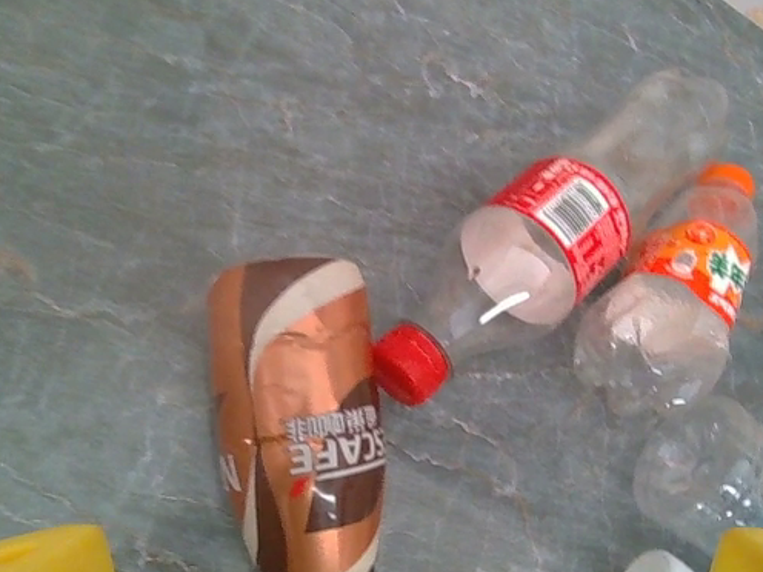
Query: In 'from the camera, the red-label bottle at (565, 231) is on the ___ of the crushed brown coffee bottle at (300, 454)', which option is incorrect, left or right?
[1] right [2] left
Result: 2
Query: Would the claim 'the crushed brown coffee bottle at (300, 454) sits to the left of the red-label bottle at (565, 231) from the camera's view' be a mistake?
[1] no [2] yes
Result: 1
